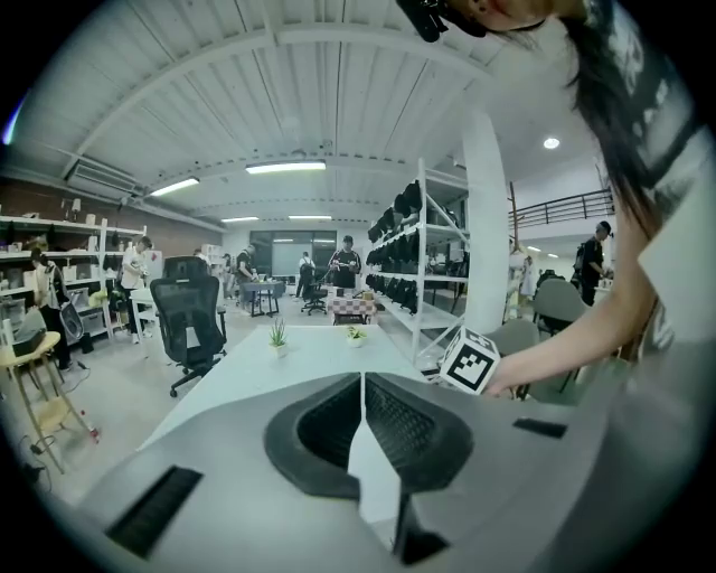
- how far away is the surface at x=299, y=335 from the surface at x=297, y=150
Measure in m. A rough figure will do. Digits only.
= 2.2
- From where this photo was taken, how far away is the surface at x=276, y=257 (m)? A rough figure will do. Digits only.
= 4.7
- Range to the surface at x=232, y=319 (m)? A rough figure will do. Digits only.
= 3.0
